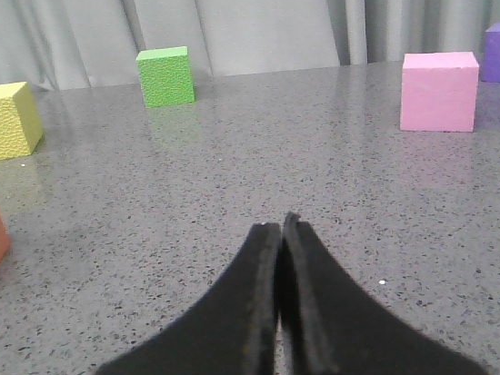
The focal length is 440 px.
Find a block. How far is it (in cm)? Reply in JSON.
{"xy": [439, 80], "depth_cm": 39.1}
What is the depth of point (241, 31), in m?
0.672
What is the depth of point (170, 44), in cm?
65.6
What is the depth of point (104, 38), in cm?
65.0
